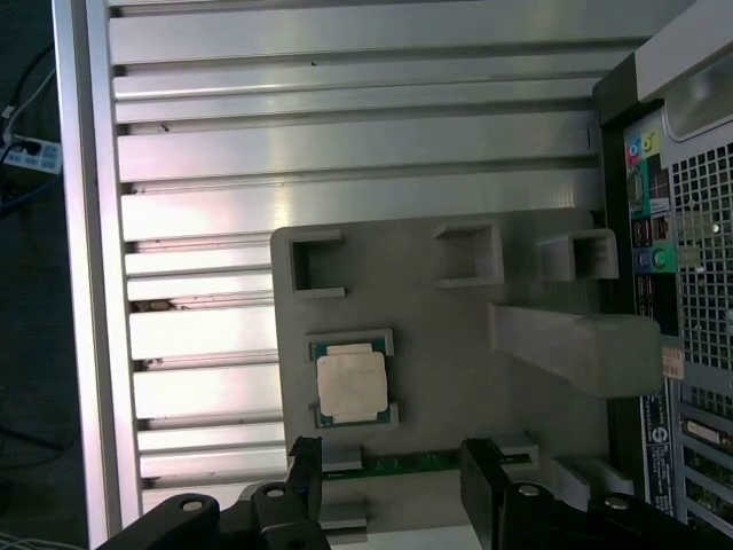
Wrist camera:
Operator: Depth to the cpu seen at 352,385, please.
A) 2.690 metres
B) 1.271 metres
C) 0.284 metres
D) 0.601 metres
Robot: C
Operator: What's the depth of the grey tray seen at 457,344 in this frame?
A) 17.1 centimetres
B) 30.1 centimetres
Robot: B
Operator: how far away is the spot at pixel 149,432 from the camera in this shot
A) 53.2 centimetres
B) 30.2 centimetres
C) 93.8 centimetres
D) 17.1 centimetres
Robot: B
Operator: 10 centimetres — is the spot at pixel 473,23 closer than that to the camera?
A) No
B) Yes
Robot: A
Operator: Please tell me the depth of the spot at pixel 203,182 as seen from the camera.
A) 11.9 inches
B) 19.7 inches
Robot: A
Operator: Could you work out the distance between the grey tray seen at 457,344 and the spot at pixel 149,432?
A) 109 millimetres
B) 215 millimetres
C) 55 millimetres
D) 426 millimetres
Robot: B
